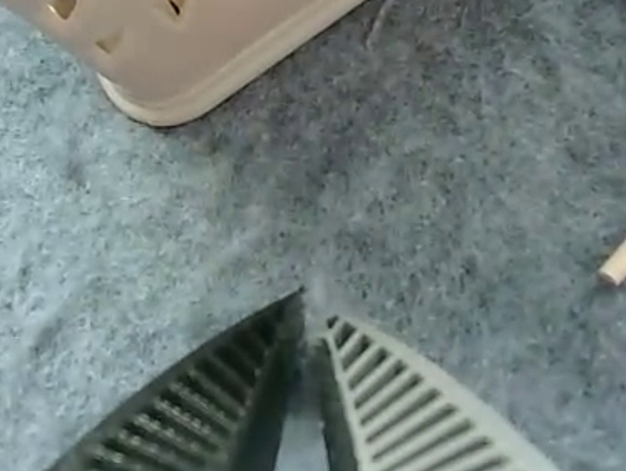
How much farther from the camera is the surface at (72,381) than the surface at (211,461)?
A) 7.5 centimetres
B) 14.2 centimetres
A
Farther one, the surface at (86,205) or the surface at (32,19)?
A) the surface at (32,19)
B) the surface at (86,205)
B
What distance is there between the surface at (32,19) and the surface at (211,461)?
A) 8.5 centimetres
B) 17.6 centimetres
A
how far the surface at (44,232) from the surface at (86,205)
1.2 centimetres
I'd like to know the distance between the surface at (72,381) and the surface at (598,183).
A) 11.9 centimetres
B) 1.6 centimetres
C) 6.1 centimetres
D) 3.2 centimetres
A
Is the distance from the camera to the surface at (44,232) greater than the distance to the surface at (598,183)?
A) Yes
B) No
A
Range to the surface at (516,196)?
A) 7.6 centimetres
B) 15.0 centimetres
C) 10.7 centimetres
B
